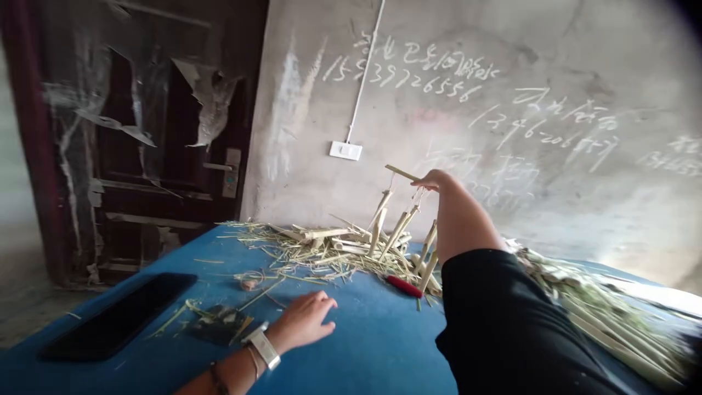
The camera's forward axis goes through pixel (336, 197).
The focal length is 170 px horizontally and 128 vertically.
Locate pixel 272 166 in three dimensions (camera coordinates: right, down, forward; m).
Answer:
(-0.253, -0.164, 0.682)

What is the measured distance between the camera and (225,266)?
0.43 meters

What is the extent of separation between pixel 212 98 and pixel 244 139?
0.21m

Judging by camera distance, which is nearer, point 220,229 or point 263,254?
point 263,254

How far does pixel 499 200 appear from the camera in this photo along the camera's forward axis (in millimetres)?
822

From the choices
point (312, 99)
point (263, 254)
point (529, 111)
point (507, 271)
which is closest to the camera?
point (507, 271)

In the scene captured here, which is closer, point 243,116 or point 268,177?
point 268,177

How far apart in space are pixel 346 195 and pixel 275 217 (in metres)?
0.34

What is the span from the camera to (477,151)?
0.73 m

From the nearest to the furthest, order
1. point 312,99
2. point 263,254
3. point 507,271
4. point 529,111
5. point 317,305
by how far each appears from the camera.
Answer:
point 507,271
point 317,305
point 263,254
point 312,99
point 529,111

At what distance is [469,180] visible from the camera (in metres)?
0.78

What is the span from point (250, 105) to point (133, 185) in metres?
0.81

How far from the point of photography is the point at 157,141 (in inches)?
30.95

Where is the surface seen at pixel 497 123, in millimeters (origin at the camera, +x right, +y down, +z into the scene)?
(656, -396, 696)

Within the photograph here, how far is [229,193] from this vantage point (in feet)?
2.94

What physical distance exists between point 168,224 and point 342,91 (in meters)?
1.16

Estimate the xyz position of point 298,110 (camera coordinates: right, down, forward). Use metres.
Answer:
(-0.137, -0.420, 0.624)

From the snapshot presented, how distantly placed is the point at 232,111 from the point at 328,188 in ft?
2.05

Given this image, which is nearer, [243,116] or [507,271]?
[507,271]

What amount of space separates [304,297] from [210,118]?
2.876ft

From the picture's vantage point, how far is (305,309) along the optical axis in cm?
27.8

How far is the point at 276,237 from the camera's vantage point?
62.1cm

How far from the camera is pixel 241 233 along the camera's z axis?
2.016 ft
